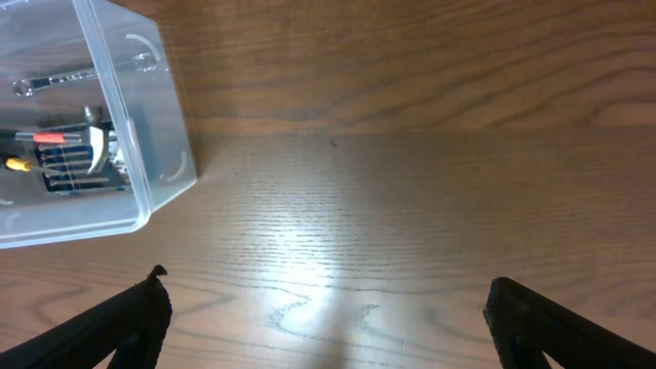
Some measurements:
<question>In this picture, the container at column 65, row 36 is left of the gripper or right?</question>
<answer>Left!</answer>
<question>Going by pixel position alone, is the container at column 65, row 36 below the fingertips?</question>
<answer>No.</answer>
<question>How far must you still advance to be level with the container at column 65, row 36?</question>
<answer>Close to 28.4 centimeters.</answer>
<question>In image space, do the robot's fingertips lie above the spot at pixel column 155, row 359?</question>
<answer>Yes.</answer>
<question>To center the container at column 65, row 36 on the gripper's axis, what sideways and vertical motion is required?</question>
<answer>Move 26.0 centimeters to the left and 6.8 centimeters up.</answer>
